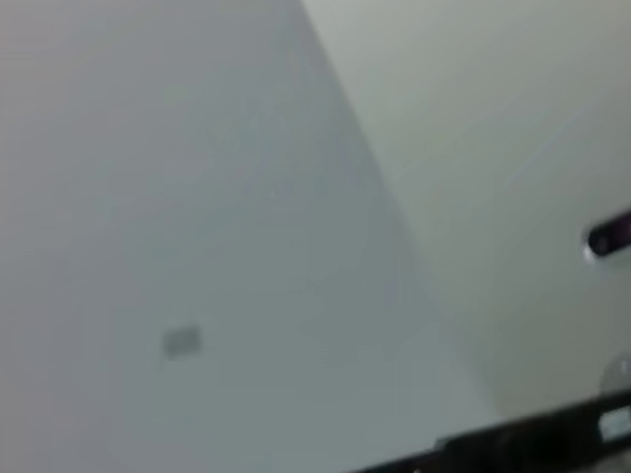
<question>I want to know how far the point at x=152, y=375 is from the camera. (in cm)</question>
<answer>82.6 centimeters or so.</answer>
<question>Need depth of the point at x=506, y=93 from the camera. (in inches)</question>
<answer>About 86.1 inches.</answer>
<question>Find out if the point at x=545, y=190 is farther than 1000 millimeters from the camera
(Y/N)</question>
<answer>Y</answer>
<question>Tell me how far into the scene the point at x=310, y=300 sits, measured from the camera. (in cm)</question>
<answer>It's roughly 81.9 centimeters from the lens.</answer>
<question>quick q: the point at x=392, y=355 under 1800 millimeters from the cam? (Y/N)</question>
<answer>Y</answer>
